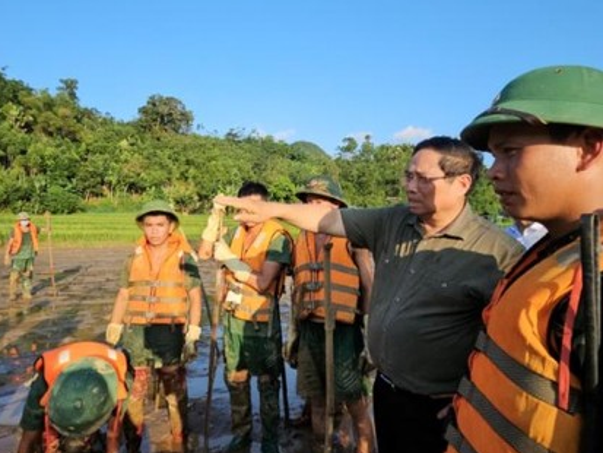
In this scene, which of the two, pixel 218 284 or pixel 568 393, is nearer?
pixel 568 393

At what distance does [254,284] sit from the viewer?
15.8 feet

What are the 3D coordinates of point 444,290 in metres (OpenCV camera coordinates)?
(0.69, 0.31, 2.46)

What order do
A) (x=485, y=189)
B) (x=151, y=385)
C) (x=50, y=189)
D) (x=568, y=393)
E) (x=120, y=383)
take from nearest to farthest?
(x=568, y=393), (x=120, y=383), (x=151, y=385), (x=50, y=189), (x=485, y=189)

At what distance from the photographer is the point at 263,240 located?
4981mm

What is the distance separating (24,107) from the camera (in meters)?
65.2

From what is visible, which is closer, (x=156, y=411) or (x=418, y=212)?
(x=418, y=212)

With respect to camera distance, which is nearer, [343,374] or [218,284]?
[343,374]

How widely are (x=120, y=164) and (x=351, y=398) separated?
2176 inches

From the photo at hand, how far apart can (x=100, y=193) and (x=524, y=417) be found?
56391mm

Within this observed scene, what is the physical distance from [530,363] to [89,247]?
27741mm

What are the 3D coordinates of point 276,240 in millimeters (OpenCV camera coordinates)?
(-244, 134, 4929)

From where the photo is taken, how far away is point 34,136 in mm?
58030

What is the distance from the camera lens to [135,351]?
5.03 meters

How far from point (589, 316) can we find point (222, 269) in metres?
4.71

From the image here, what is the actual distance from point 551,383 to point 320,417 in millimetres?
3861

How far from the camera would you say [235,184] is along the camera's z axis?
54562 millimetres

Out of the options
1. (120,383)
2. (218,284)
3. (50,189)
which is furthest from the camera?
(50,189)

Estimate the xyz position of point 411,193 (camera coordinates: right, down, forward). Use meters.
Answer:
(0.59, -0.18, 2.73)

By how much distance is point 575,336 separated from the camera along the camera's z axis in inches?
42.9

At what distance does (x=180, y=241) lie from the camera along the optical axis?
5.31 metres

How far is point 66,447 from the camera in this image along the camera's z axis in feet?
12.6

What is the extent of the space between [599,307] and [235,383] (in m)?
4.47
